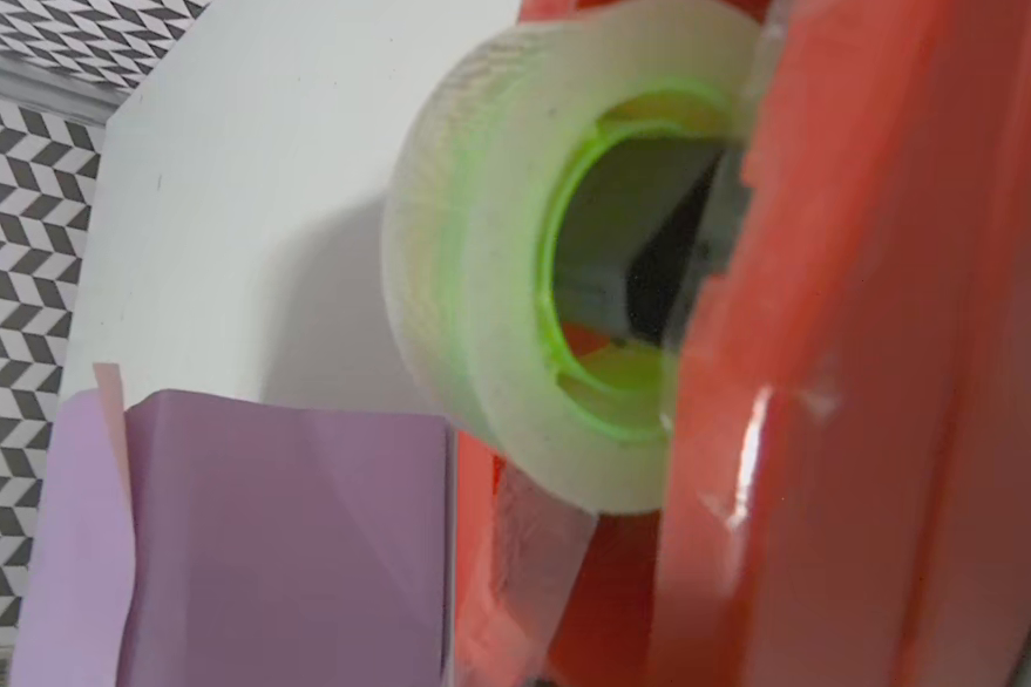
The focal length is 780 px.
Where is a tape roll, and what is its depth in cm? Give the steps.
Location: (517, 269)
Opposite edges: (392, 181), (710, 272)
Size in pixels = √((710 − 392)² + (272 − 181)²) = 331 px
Actual size ≈ 3.4 cm
Depth = focal length × actual size / size in pixels = 780 × 3.4 / 331 = 8.0 cm
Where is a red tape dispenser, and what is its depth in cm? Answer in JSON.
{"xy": [1016, 161], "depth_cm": 6.9}
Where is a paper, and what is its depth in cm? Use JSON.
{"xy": [262, 620], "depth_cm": 18.8}
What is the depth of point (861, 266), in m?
0.062
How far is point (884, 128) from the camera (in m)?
0.062
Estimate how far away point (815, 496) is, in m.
0.066
